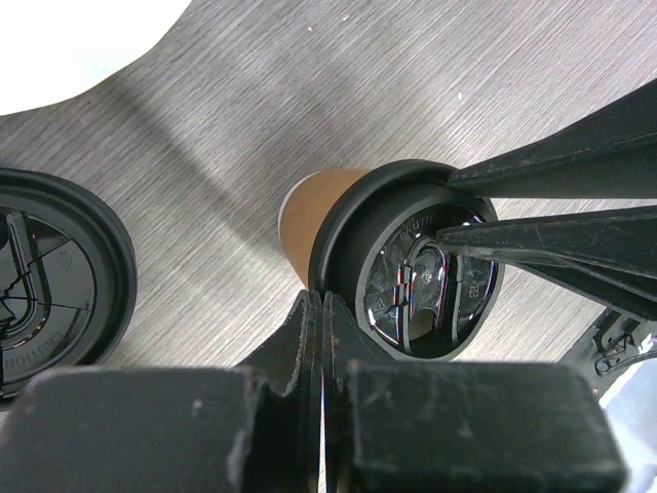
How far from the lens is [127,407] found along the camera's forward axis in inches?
1.26

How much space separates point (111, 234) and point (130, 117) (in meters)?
0.062

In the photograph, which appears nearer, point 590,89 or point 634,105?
point 634,105

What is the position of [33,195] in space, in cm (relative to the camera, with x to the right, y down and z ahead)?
(-10.6, -1.9, 14.3)

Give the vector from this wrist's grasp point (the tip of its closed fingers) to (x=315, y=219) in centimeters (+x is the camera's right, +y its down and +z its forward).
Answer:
(-0.3, -3.1, 2.3)

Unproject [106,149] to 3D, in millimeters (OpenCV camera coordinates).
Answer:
(-103, -46, 185)

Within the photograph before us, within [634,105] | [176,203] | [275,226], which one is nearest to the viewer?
[634,105]

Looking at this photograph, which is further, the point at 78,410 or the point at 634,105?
the point at 634,105

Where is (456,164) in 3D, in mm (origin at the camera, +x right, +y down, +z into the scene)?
(86, -57, 274)

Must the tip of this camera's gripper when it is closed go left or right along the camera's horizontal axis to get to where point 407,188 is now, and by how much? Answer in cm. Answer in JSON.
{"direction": "right", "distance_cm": 3.1}

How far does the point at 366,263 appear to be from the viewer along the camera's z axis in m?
0.139

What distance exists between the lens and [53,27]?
0.442ft

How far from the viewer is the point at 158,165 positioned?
19.7cm

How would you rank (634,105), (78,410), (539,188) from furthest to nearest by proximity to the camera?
(539,188)
(634,105)
(78,410)

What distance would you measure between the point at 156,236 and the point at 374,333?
12.6 cm

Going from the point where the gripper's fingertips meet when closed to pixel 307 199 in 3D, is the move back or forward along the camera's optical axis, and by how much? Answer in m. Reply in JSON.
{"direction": "forward", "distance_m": 0.046}

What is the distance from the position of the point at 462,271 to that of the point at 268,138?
123 mm

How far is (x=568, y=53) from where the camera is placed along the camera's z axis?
0.288 meters

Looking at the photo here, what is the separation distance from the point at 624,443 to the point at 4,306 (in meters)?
0.659

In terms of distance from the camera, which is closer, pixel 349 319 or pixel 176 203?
pixel 349 319

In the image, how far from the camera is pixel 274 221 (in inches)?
9.09

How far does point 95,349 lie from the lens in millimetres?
154

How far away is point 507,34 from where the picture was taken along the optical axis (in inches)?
10.28

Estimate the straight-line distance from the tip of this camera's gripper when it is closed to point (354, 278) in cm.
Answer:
1.7

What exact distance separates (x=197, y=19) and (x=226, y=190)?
81 mm

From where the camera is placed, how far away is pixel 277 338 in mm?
97

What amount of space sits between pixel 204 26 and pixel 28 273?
13.2 cm
